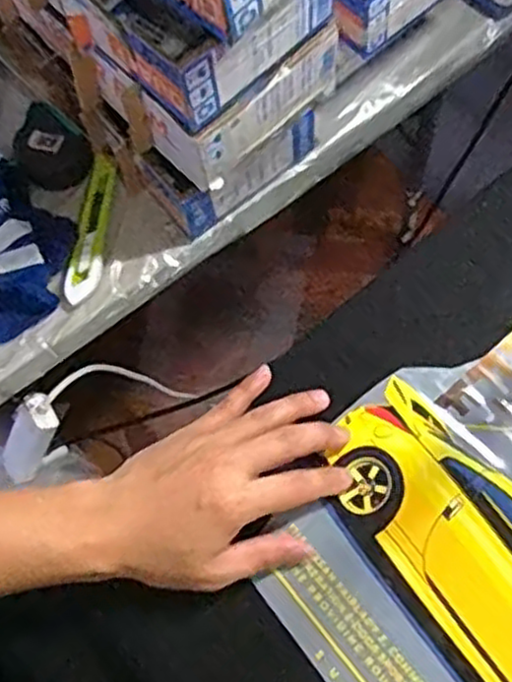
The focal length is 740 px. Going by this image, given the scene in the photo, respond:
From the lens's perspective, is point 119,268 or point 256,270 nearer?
point 119,268

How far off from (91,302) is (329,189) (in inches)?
34.37

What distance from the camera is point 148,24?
59.1 centimetres

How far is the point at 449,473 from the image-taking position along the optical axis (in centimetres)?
48.9

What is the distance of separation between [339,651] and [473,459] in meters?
0.15

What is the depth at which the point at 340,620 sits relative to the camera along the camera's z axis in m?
0.47

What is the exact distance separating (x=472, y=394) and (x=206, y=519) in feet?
0.66

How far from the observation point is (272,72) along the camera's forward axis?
57.0 cm

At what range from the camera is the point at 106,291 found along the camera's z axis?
0.71m

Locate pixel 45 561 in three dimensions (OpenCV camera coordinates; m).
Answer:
(-0.121, 0.126, 0.434)

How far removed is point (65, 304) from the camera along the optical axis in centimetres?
70.2

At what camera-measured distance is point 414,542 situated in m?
0.48

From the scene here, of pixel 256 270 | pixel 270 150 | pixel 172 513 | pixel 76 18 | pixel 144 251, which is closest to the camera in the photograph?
pixel 172 513

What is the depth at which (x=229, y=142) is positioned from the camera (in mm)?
595

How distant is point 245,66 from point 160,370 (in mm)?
1064

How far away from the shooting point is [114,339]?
1.53 meters

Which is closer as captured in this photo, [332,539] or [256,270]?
[332,539]

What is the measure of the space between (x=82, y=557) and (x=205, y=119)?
0.32 meters

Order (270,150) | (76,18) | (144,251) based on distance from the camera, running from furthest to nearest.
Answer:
(144,251) > (270,150) > (76,18)

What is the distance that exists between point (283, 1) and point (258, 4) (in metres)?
0.04

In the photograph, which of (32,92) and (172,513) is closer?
(172,513)

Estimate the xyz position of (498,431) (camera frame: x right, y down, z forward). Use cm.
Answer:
(16.4, 6.1, 49.5)

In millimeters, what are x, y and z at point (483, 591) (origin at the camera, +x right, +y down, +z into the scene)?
(144, 158, 467)
